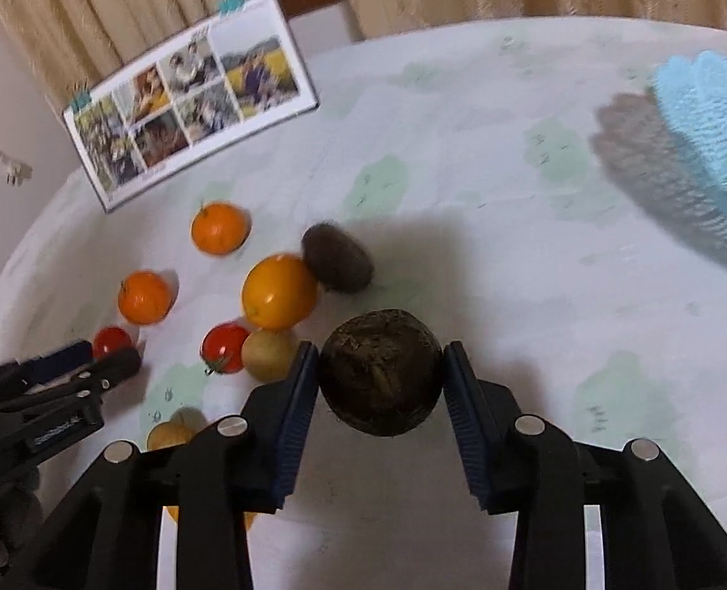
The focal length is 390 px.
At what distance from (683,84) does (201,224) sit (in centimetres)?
34.2

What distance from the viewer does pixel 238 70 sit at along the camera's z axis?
34.5cm

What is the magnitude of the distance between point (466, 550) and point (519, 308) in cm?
10.7

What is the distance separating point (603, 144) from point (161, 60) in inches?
16.85

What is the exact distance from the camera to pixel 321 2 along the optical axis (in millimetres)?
590

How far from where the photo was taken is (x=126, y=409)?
20.3 cm

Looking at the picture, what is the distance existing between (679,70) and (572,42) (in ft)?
0.67

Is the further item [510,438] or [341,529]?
[341,529]

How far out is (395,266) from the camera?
0.21 metres

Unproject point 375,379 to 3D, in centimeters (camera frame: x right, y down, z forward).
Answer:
(0.3, 2.4, 11.1)

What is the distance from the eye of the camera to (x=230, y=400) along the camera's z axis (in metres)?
0.19

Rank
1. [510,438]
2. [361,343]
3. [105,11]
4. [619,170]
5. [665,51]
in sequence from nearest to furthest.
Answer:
1. [510,438]
2. [361,343]
3. [619,170]
4. [665,51]
5. [105,11]

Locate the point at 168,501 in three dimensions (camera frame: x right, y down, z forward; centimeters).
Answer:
(-4.2, 4.5, 6.8)

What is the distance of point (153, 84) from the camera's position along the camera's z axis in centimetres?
33.8

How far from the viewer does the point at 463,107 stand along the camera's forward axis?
29.0 centimetres

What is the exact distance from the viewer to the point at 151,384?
0.21m

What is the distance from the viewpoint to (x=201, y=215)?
0.812 ft

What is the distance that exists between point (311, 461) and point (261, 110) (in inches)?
13.84

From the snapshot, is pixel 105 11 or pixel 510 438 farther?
pixel 105 11

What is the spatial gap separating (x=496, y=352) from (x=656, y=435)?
0.08 m

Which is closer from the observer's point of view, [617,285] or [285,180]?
[617,285]

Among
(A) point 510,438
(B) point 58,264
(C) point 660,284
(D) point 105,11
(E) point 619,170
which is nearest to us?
(A) point 510,438

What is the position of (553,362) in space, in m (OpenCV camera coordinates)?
(0.078, 0.029, 0.147)
